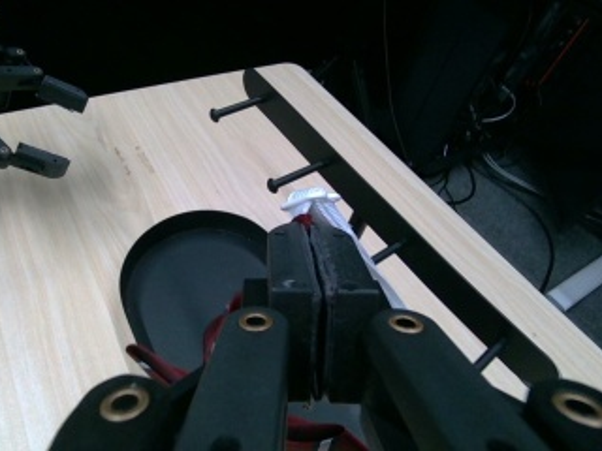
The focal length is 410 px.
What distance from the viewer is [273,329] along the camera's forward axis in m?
0.068

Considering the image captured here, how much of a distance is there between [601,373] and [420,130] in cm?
118.6

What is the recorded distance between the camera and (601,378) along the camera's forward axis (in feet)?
1.378

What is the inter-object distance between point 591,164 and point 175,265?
4.659ft

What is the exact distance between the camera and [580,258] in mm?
1562

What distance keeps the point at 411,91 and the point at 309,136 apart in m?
1.348

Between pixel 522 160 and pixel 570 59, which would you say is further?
pixel 522 160

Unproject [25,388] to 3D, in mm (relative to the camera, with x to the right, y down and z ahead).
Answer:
(-213, 126, 297)

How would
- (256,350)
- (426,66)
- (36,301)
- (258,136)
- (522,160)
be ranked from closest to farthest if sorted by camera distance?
(256,350)
(36,301)
(258,136)
(426,66)
(522,160)

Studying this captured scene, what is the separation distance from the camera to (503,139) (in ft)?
5.751

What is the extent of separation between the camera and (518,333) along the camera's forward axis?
0.638ft

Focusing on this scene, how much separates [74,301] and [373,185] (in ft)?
1.204

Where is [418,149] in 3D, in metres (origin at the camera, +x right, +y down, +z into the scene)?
(0.425, -0.279, 1.538)

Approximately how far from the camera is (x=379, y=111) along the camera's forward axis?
1603mm

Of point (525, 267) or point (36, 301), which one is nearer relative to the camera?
point (36, 301)

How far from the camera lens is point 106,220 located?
1.350 feet

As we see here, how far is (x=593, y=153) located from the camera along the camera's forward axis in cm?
135.5

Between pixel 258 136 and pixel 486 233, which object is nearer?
pixel 258 136

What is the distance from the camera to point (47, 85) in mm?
352

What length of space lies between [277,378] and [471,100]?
5.064 feet

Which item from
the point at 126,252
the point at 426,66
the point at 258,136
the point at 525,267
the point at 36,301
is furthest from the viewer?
the point at 525,267

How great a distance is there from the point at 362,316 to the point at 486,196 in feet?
5.841

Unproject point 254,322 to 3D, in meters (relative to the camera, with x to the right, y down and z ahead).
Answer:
(-0.008, 0.017, 0.071)
